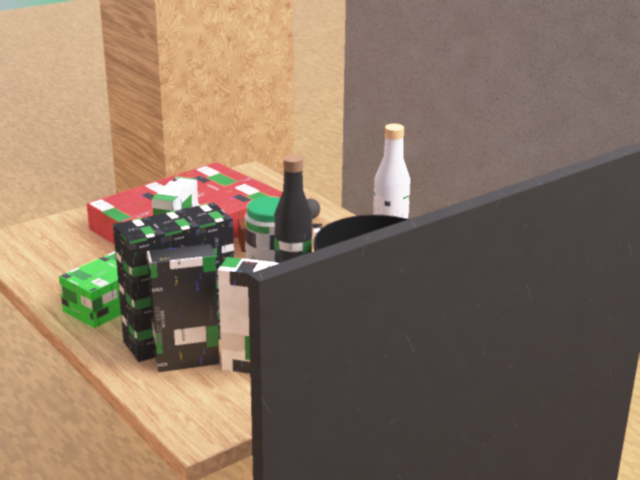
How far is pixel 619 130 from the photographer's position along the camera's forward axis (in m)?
1.69

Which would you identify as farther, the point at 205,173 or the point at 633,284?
the point at 205,173

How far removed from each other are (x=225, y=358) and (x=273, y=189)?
0.53m

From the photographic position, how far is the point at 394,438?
3.895 feet

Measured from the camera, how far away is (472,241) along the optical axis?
3.749 feet

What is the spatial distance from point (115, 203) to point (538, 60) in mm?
792

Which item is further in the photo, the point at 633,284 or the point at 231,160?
the point at 231,160

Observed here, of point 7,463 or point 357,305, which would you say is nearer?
point 357,305

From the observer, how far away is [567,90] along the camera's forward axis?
1751mm

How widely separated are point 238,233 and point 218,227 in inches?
14.31

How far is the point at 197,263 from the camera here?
1385 millimetres

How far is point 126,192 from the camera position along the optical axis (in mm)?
1878

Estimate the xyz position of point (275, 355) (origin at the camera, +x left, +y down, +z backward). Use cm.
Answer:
(4.4, 11.5, -101.7)

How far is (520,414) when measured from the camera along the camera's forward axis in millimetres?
1335

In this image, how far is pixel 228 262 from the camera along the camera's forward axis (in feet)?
4.59

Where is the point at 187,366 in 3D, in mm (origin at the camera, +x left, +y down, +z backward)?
(189, 180, -1453)

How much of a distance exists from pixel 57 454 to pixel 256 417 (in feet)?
4.47

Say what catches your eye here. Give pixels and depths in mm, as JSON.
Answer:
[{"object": "box", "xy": [184, 307], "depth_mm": 1410}]
